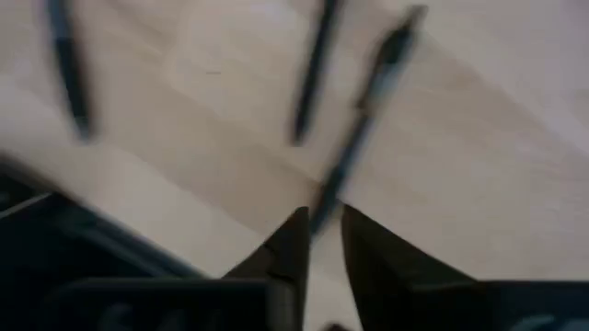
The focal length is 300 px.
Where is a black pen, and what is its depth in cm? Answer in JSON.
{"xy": [68, 59], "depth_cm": 14.6}
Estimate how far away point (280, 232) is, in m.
0.08
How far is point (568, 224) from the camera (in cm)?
17.1
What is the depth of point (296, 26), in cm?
14.4
